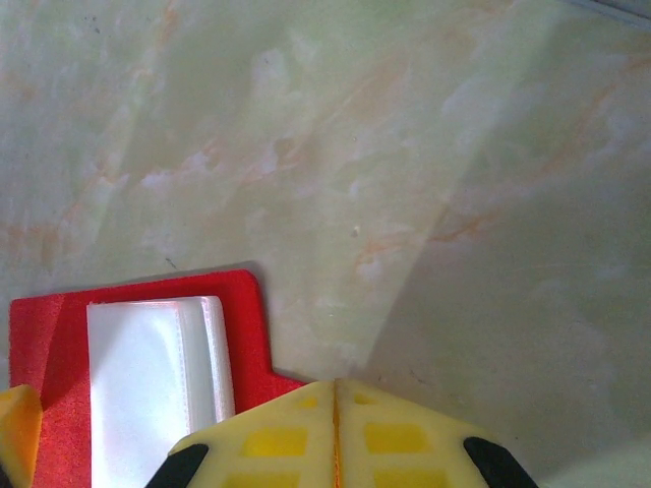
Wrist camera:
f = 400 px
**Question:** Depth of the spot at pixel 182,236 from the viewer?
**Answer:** Roughly 133 millimeters from the viewpoint.

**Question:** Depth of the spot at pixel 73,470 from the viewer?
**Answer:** Roughly 162 millimeters from the viewpoint.

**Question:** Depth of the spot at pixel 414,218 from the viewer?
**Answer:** Roughly 90 millimeters from the viewpoint.

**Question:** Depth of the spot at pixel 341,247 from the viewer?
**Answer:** Roughly 100 millimeters from the viewpoint.

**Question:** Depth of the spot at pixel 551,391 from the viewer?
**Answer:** Roughly 74 millimeters from the viewpoint.

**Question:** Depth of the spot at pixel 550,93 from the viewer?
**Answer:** Roughly 76 millimeters from the viewpoint.

